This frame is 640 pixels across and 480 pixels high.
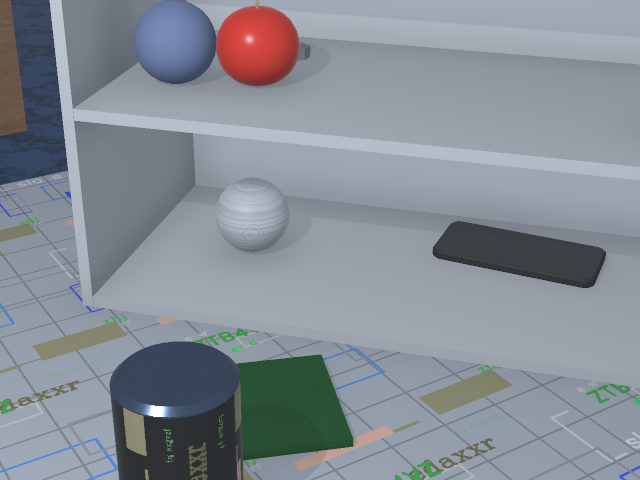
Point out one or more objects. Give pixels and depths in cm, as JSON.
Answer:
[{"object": "phone", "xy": [521, 254], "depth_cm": 92.6}]

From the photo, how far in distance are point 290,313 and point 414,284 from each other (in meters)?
0.12

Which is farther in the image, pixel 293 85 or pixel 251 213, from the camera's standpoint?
pixel 251 213

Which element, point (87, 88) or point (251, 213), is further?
point (251, 213)

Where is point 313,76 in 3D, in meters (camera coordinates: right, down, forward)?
(-0.005, -0.137, 0.871)

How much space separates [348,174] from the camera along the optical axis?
102.7 cm

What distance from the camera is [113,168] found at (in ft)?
2.88

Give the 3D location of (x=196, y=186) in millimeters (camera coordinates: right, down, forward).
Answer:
(-127, -55, 1074)

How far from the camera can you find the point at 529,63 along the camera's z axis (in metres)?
0.91

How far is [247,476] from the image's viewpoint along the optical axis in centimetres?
68.1

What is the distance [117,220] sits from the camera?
0.90 metres

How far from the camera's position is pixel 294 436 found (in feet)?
2.33

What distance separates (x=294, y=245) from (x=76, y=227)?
0.684ft

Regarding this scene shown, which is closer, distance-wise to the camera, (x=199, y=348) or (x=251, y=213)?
(x=199, y=348)

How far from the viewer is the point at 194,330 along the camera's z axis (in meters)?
0.84

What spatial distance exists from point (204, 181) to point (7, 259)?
0.726 ft

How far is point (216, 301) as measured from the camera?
865 millimetres

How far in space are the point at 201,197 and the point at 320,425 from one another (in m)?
0.39
